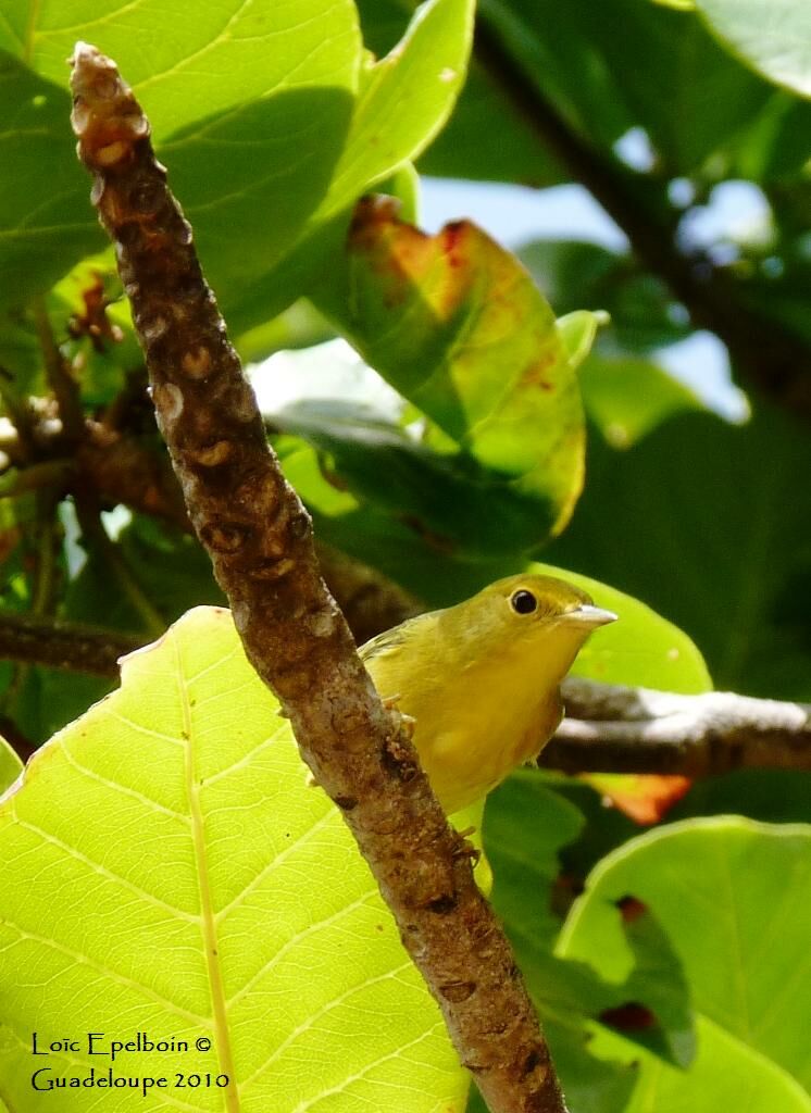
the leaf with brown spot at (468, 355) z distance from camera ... 58.5 centimeters
